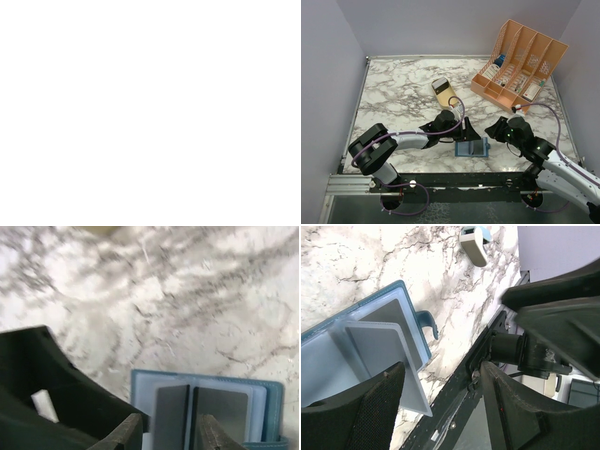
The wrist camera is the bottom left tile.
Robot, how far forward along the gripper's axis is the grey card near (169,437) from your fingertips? 0.048 metres
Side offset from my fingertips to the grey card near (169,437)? left by 0.006 metres
